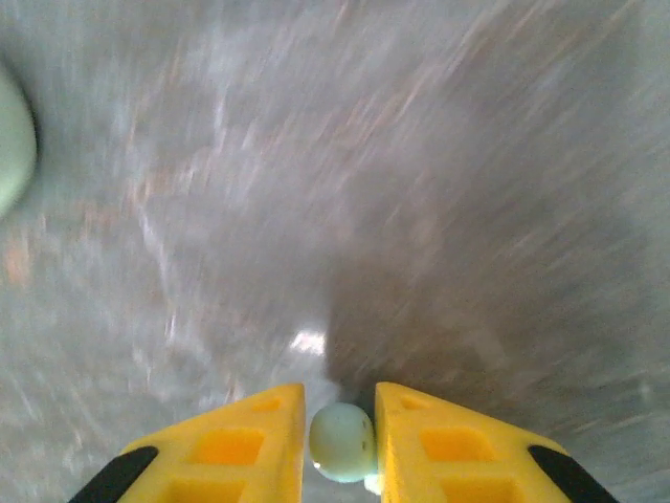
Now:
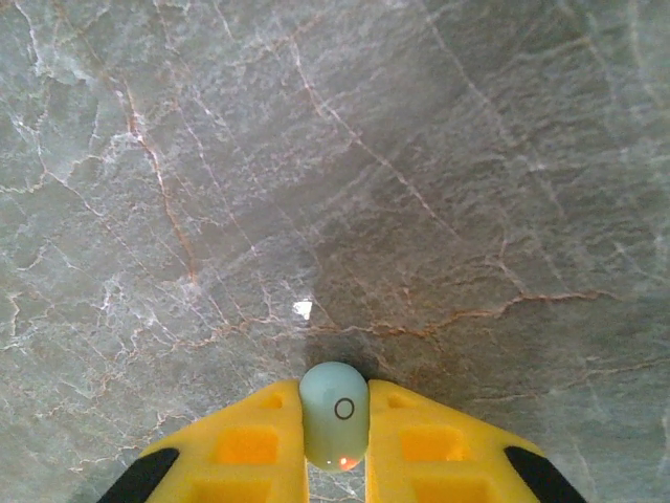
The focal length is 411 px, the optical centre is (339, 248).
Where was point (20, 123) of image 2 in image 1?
[139, 356]
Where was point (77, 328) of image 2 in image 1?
hidden
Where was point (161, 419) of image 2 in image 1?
out of view
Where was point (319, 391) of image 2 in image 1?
moved
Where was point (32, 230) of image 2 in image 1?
[120, 409]
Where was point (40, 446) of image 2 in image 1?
out of view
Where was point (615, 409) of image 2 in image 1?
out of view
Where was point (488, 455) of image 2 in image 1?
on the gripper
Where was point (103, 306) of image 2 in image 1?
hidden
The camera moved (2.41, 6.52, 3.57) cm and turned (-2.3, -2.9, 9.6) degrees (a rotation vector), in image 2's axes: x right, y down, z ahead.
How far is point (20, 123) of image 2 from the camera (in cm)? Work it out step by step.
In image 1: (139, 356)
Lens distortion: small
Corrected for the turn = (139, 356) rotated by (2.3, 2.9, -9.6) degrees = (185, 365)
Parallax in y = 365 − 123 = 242 px
Pixels from centre = 365 − 248 = 117 px
Depth = (focal length × move down − pixels from centre × move ahead) ÷ parallax = (411 × 6.52 − 117 × 3.57) ÷ 242 = (2679.72 − 417.69) ÷ 242 = 2262.03 ÷ 242 = 9.3 cm
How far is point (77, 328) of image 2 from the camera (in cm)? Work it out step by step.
In image 1: hidden, so can't triangulate
Depth ≈ 12.2 cm
